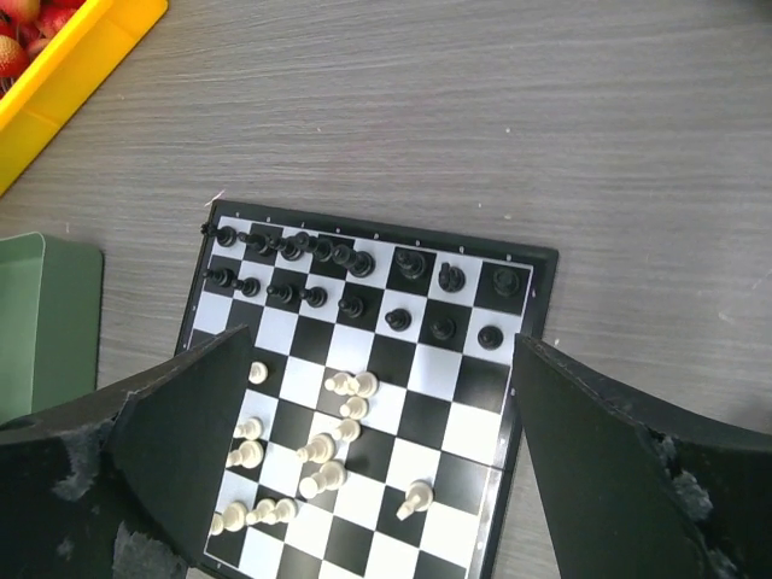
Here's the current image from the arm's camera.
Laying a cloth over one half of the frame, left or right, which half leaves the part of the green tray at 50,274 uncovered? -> Right.
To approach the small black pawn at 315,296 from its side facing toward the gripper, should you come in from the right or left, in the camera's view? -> Right.
